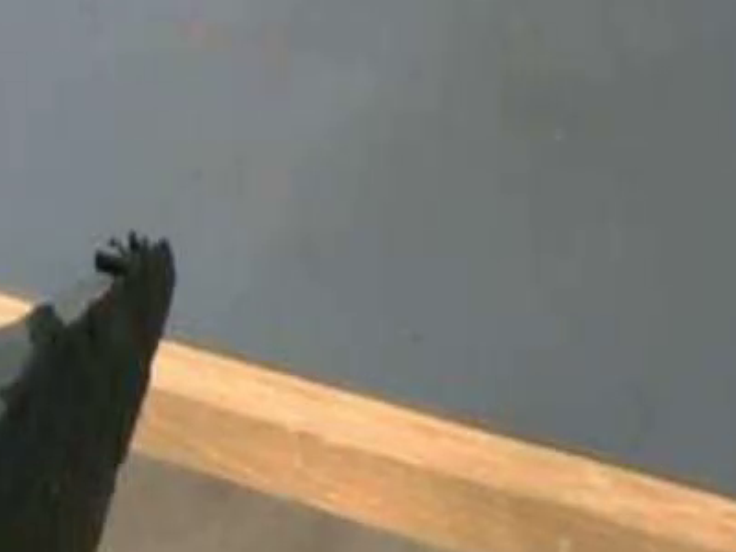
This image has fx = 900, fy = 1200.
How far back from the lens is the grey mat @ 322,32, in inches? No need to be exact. 14 in.
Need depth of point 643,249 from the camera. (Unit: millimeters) 268 mm.
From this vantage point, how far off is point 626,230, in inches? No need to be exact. 11 in.
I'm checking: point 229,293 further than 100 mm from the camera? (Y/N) Y.
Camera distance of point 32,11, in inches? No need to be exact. 15 in.
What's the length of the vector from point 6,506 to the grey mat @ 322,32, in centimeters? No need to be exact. 27 cm.
